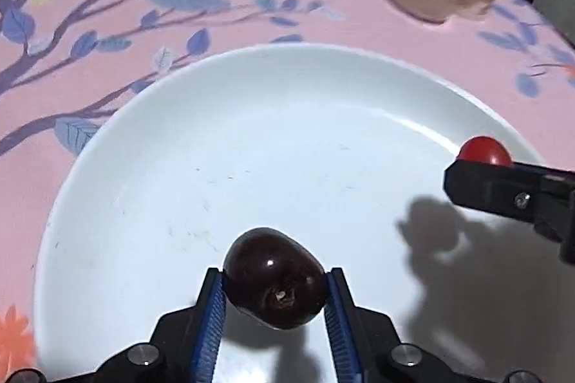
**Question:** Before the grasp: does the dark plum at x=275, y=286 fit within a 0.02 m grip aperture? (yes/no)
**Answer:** no

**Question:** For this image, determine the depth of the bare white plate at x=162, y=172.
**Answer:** 16.6 cm or so.

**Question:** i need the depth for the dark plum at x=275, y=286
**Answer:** The depth is 10.5 cm.

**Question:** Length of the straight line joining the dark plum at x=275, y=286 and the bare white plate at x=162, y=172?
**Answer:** About 8.5 cm apart.

